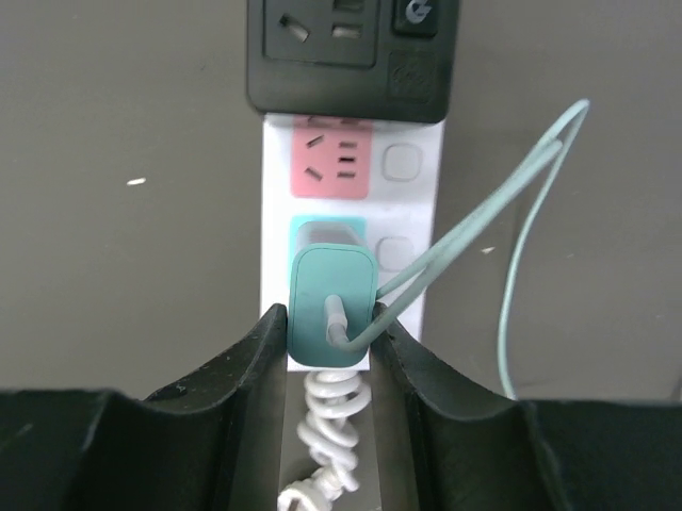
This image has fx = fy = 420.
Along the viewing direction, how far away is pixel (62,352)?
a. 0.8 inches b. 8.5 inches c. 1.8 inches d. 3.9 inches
b
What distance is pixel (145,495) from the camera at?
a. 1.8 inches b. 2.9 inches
a
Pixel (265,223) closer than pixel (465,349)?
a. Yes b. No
a
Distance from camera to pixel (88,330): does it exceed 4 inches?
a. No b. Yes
b
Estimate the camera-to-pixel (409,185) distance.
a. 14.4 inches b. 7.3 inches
b
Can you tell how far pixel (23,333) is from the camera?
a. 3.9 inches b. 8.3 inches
b
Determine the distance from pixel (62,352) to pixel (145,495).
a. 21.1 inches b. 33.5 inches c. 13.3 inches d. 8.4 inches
d
